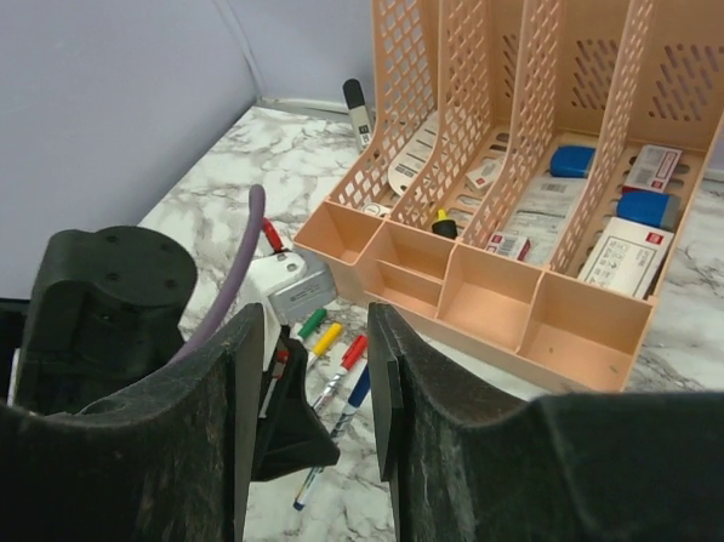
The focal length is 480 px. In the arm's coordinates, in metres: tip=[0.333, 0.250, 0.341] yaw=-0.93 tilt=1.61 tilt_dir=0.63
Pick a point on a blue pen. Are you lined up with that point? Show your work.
Blue pen: pixel (300, 505)
Going straight down, the gripper lands at: (438, 523)
Offset right in the picture ≈ -0.122 m
Offset up in the picture ≈ 0.030 m
Picture right, in the arm's axes = (cos(yaw), sin(yaw)) = (cos(-0.93), sin(-0.93)) = (0.598, -0.802)
Picture up, in the arm's axes = (-sin(yaw), cos(yaw)) = (0.802, 0.598)
Move = offset right · picture right + offset up · picture up = -0.122 · (0.598, -0.802) + 0.030 · (0.802, 0.598) = (-0.049, 0.116) m
Goal = tip + move = (0.333, 0.250) + (-0.049, 0.116) = (0.284, 0.366) m
Length of the move = √((-0.049)² + 0.116²) = 0.126 m
Lined up (within 0.02 m)? 0.126 ≥ 0.02, so no
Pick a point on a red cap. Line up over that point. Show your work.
Red cap: pixel (355, 348)
Going straight down, the gripper lands at: (438, 523)
Offset right in the picture ≈ -0.061 m
Offset up in the picture ≈ 0.171 m
Picture right, in the arm's axes = (cos(yaw), sin(yaw)) = (cos(-0.93), sin(-0.93)) = (0.598, -0.802)
Picture up, in the arm's axes = (-sin(yaw), cos(yaw)) = (0.802, 0.598)
Move = offset right · picture right + offset up · picture up = -0.061 · (0.598, -0.802) + 0.171 · (0.802, 0.598) = (0.101, 0.151) m
Goal = tip + move = (0.333, 0.250) + (0.101, 0.151) = (0.434, 0.401) m
Length of the move = √(0.101² + 0.151²) = 0.182 m
Lined up before moving (within 0.02 m)? 0.182 ≥ 0.02, so no
